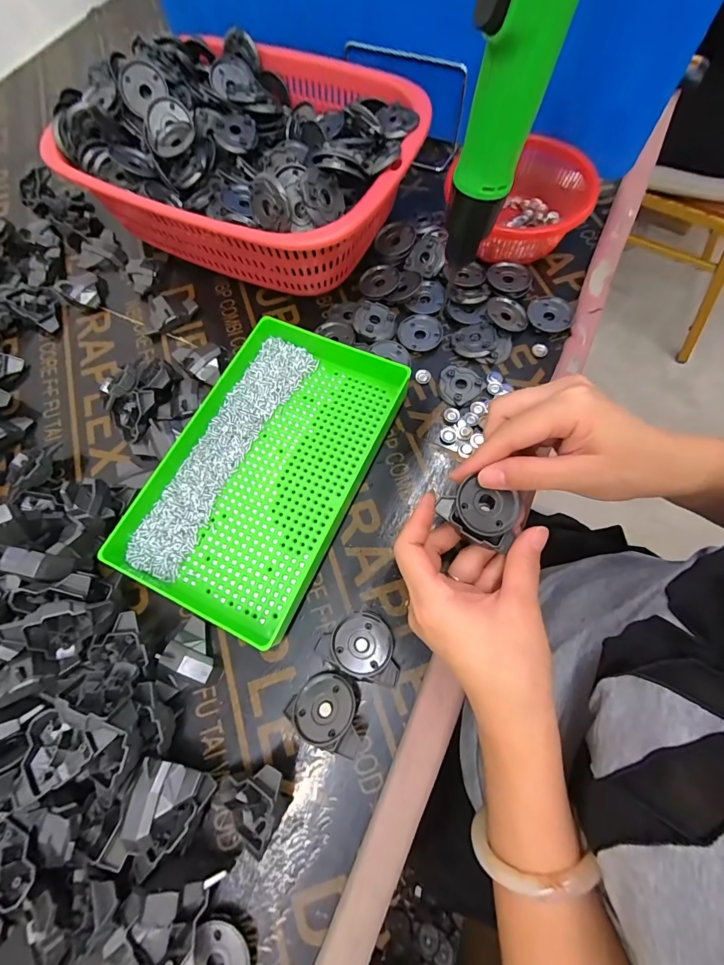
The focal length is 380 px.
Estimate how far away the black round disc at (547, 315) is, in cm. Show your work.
Endpoints: (526, 315), (572, 315)
Physical size ≈ 4.5 cm
Size in the image = 572 - 526 = 46 px
Distance = focal length * physical size / size in the image = 380 * 4.5 / 46 = 37.2 cm
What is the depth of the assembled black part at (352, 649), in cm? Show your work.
Endpoints: (315, 648), (394, 648)
Physical size ≈ 5.7 cm
Size in the image = 394 - 315 = 79 px
Distance = focal length * physical size / size in the image = 380 * 5.7 / 79 = 27.4 cm
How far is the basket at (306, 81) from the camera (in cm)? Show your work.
Endpoints: (43, 130), (380, 230)
Physical size ≈ 35.9 cm
Size in the image = sqrt((380 - 43)^2 + (230 - 130)^2) = 352 px
Distance = focal length * physical size / size in the image = 380 * 35.9 / 352 = 38.8 cm
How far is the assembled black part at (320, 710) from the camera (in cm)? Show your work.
Endpoints: (327, 671), (327, 752)
Physical size ≈ 5.6 cm
Size in the image = 752 - 671 = 81 px
Distance = focal length * physical size / size in the image = 380 * 5.6 / 81 = 26.3 cm
